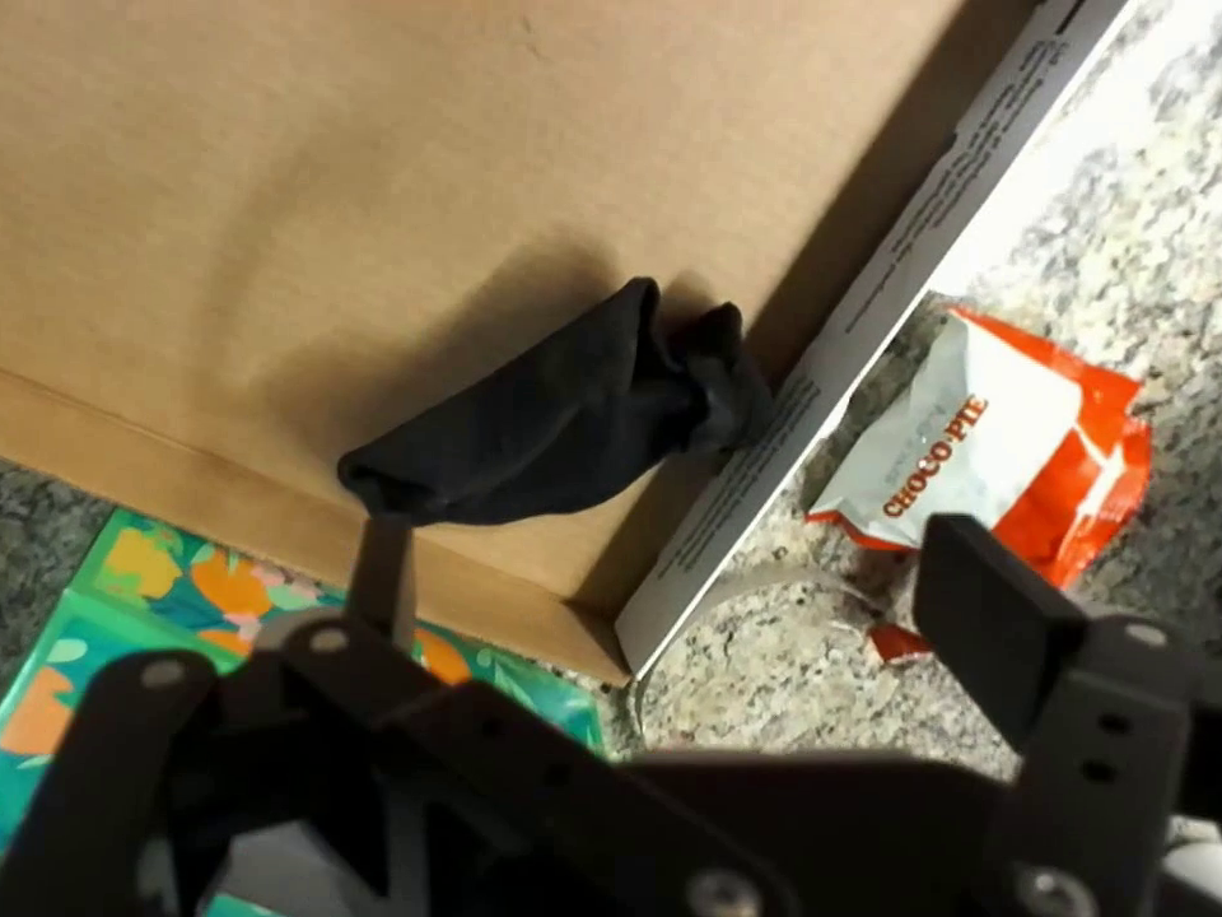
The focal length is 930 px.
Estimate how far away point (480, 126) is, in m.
0.314
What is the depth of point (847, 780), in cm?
9.4
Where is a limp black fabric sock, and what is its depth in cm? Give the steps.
Location: (625, 392)
Opposite edges: (359, 498), (740, 340)
Apparent size = sqrt((740 - 359)^2 + (498 - 340)^2) = 412 px
Actual size ≈ 14.7 cm
Distance = focal length * actual size / apparent size = 930 * 14.7 / 412 = 33.2 cm
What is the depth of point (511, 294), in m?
0.340
